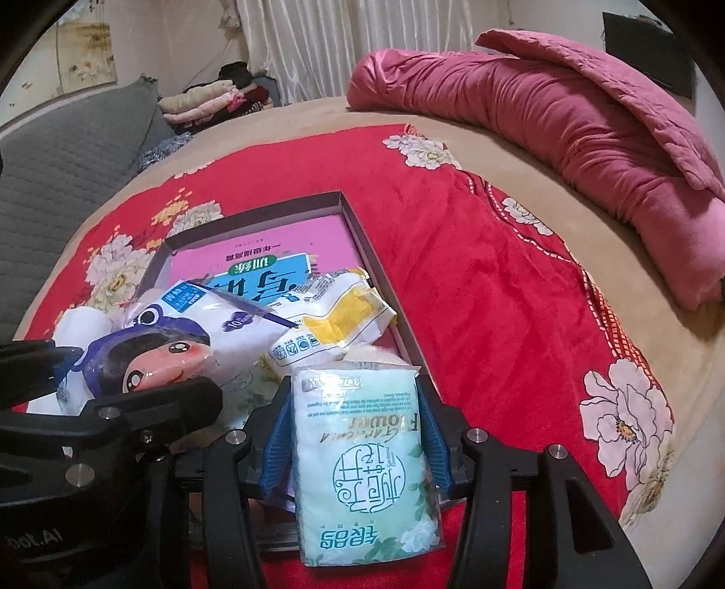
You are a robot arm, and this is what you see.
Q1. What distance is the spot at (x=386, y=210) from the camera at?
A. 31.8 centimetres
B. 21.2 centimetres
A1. A. 31.8 centimetres

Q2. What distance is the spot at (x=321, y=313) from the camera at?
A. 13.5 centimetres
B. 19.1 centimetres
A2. B. 19.1 centimetres

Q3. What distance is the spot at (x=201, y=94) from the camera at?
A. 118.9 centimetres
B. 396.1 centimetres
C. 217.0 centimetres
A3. A. 118.9 centimetres

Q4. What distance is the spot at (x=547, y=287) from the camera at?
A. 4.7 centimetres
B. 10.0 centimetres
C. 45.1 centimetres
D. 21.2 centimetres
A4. D. 21.2 centimetres

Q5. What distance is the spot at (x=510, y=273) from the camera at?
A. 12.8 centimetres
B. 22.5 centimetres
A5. B. 22.5 centimetres

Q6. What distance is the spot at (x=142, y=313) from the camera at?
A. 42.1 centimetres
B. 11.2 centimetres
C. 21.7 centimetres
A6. B. 11.2 centimetres

